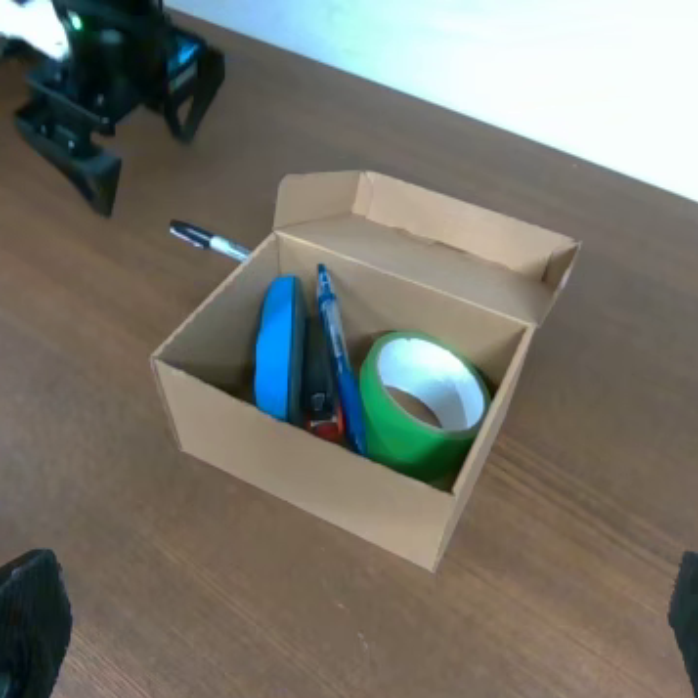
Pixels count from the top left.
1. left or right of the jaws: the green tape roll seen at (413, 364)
I'd say right.
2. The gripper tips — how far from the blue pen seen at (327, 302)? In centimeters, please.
The gap is 33.9 centimeters.
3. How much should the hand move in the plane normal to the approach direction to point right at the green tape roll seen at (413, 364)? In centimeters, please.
It's 2.4 centimeters right and 12.1 centimeters down.
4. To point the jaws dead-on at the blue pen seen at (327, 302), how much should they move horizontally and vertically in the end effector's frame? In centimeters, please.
Move the gripper 3.4 centimeters left and 7.7 centimeters down.
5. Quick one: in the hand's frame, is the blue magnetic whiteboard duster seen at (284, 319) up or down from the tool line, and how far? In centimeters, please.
You'd move 8.7 centimeters down.
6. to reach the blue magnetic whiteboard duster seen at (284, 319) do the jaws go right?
No
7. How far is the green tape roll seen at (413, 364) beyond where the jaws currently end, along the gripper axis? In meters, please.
Close to 0.324 meters.
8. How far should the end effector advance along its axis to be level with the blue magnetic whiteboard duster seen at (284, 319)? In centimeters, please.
Roughly 32.2 centimeters ahead of the tips.
